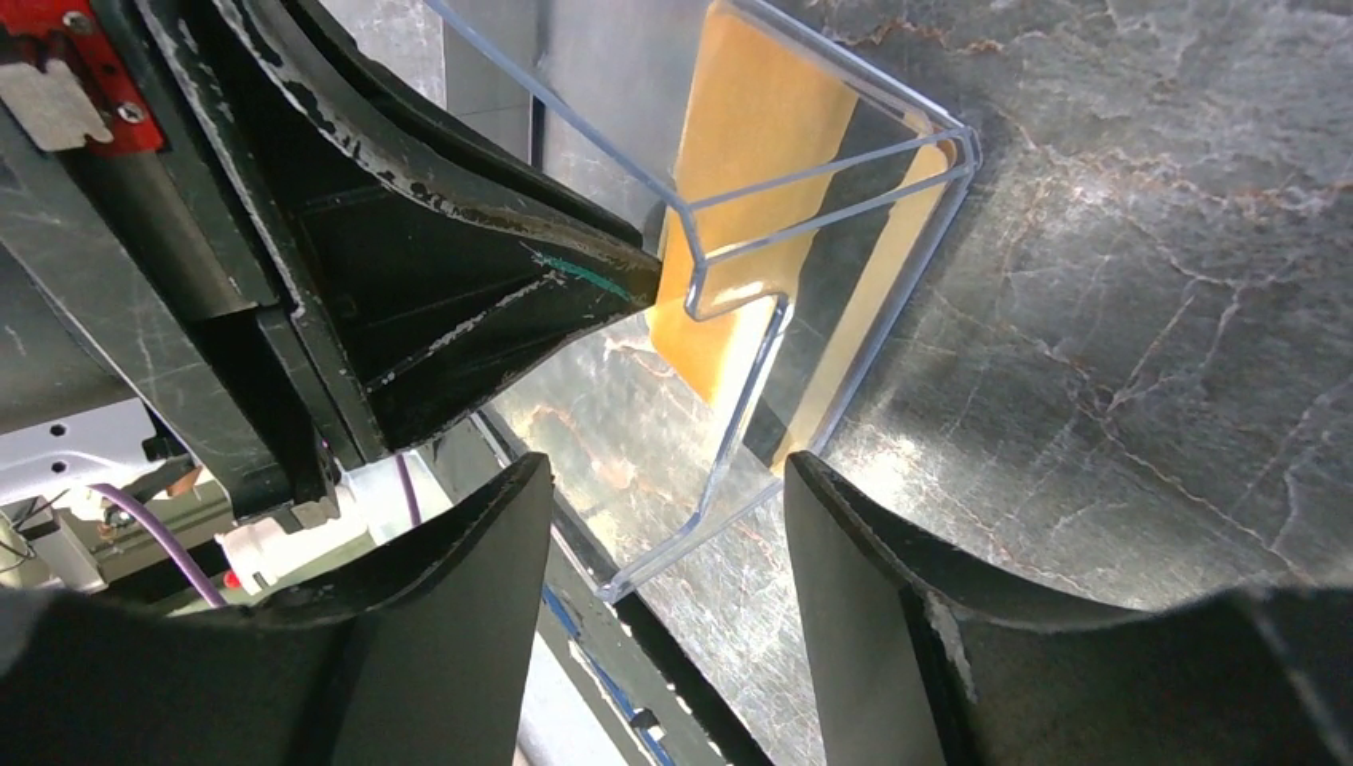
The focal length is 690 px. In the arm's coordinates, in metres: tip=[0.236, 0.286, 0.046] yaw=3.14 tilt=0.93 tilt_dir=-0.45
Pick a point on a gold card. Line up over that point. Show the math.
Gold card: at (758, 128)
Going straight down, the gripper lands at: (784, 406)
Gap right in the picture ≈ -0.011 m
Gap up in the picture ≈ 0.064 m
Picture right, in the arm's axes = (cos(yaw), sin(yaw)) = (cos(3.14), sin(3.14)) = (-1.000, 0.002)
Picture up, in the arm's axes = (-sin(yaw), cos(yaw)) = (-0.002, -1.000)
Move = gap right × picture right + gap up × picture up = -0.011 × (-1.000, 0.002) + 0.064 × (-0.002, -1.000) = (0.011, -0.064) m
Target = tip + move = (0.236, 0.286) + (0.011, -0.064) = (0.247, 0.222) m
Length of the move = √(0.011² + (-0.064)²) = 0.065 m
Already lined up (within 0.02 m)? 0.065 ≥ 0.02, so no
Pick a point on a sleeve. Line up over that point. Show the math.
Sleeve: at (828, 209)
Going straight down, the gripper lands at: (784, 406)
Gap right in the picture ≈ 0.009 m
Gap up in the picture ≈ 0.052 m
Picture right, in the arm's axes = (cos(yaw), sin(yaw)) = (cos(3.14), sin(3.14)) = (-1.000, 0.002)
Picture up, in the arm's axes = (-sin(yaw), cos(yaw)) = (-0.002, -1.000)
Move = gap right × picture right + gap up × picture up = 0.009 × (-1.000, 0.002) + 0.052 × (-0.002, -1.000) = (-0.009, -0.052) m
Target = tip + move = (0.236, 0.286) + (-0.009, -0.052) = (0.227, 0.234) m
Length of the move = √((-0.009)² + (-0.052)²) = 0.053 m
Already lined up (within 0.02 m)? 0.053 ≥ 0.02, so no
